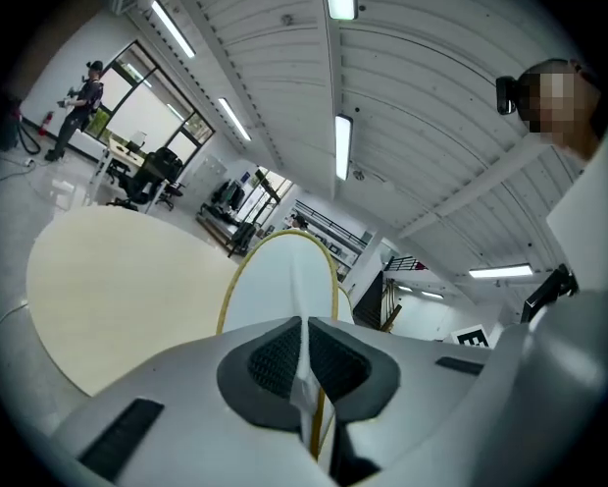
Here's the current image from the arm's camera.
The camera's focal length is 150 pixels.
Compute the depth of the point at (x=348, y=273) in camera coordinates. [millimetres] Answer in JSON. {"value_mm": 3488}
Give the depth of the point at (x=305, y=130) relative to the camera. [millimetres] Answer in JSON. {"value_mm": 2406}
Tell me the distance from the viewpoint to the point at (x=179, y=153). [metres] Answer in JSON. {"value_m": 3.255}
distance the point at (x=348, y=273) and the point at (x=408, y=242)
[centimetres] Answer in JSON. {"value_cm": 174.9}
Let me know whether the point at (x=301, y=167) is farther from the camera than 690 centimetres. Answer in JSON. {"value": false}
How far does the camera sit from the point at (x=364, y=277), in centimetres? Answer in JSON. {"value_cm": 519.3}
